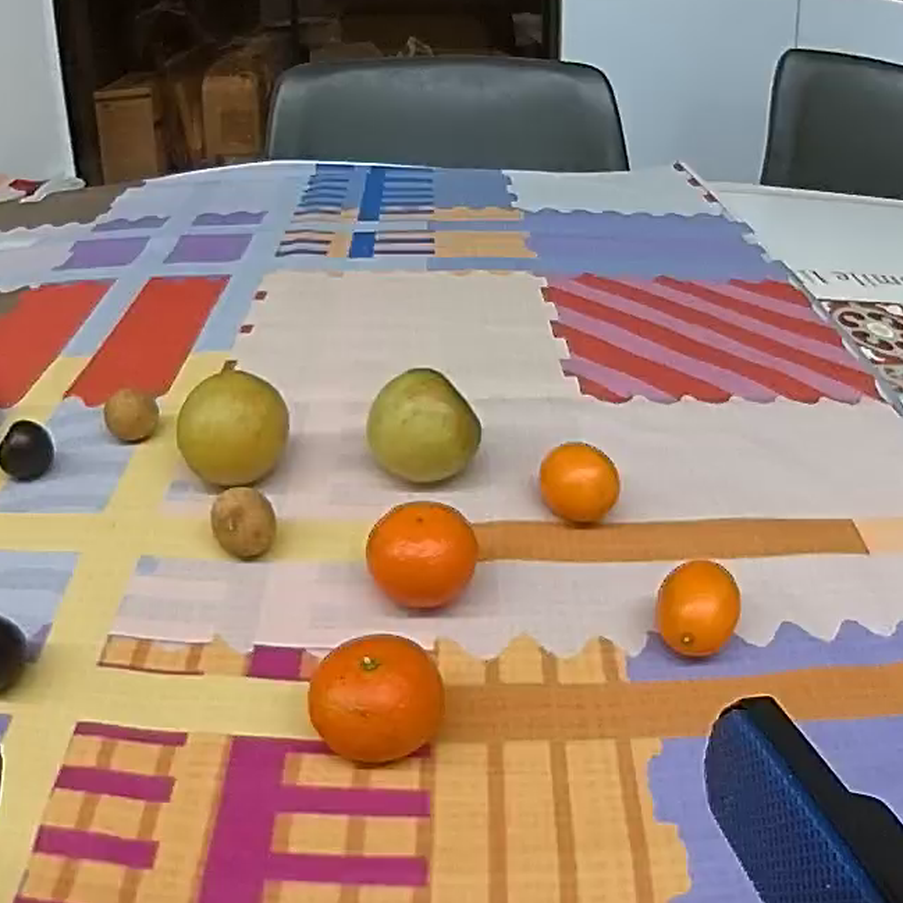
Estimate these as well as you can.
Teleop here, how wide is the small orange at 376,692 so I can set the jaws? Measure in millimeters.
~40 millimeters
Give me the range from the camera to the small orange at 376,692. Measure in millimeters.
~243 millimeters
